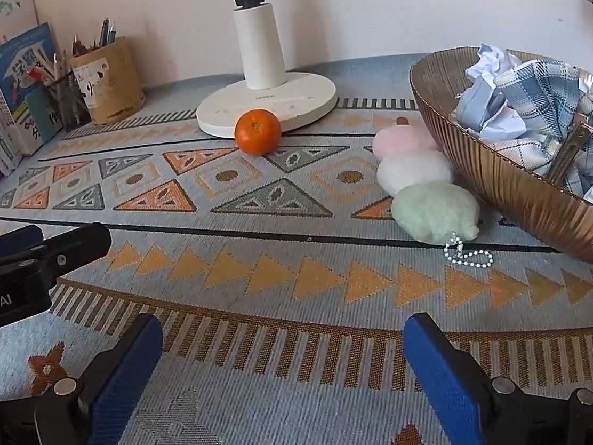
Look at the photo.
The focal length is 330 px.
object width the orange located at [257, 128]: 3.9 cm
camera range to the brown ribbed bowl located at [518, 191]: 11.8 cm
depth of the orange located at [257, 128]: 25.9 cm
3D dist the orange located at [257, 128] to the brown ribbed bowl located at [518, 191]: 19.9 cm
